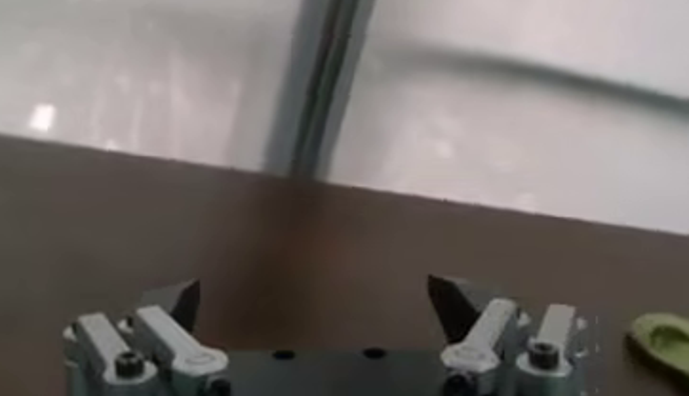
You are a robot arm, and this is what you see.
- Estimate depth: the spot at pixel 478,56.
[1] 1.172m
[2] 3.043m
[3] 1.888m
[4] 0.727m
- 4
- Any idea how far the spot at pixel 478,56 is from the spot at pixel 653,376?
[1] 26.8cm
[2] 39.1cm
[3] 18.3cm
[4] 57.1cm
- 2
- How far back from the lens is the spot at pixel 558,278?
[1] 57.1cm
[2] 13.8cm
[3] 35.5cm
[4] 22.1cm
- 1
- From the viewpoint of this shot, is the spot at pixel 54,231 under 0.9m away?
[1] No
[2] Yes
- 2
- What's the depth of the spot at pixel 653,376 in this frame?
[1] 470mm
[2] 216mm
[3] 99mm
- 1
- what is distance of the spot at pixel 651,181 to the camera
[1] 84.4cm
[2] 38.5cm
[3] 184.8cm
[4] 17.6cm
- 1
